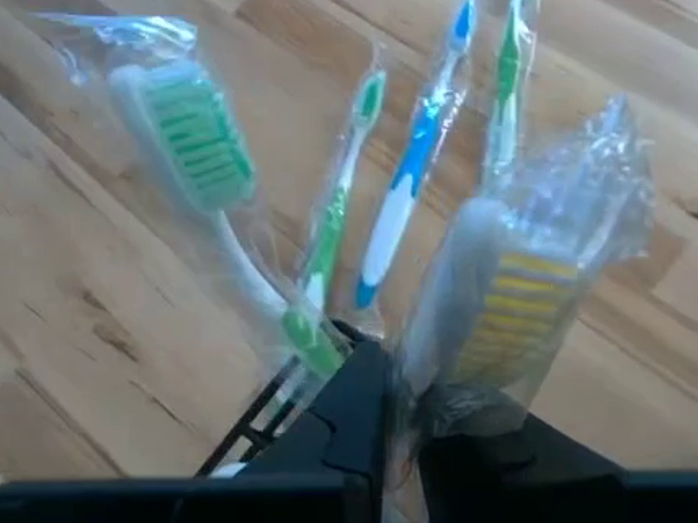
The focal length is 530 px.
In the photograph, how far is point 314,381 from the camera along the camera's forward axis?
0.791ft

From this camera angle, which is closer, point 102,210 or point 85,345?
point 85,345

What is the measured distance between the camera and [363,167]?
0.280m

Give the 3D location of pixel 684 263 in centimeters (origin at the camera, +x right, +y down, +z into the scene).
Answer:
(15.5, 0.1, 24.1)

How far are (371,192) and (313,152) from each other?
0.135ft

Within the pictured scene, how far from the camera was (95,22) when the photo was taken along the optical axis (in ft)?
1.125

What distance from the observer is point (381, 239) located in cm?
25.1

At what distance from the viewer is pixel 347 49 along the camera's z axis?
31.0 cm

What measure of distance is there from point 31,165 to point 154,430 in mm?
177

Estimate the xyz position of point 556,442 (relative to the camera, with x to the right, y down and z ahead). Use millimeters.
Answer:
(25, 22, 64)

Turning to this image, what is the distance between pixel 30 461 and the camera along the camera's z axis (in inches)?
9.71

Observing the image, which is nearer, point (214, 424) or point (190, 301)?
point (214, 424)

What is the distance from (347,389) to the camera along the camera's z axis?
0.080 metres

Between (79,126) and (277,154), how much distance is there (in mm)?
125

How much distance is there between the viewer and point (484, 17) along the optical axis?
306mm

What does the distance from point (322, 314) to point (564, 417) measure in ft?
0.381

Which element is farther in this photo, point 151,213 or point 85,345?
point 151,213
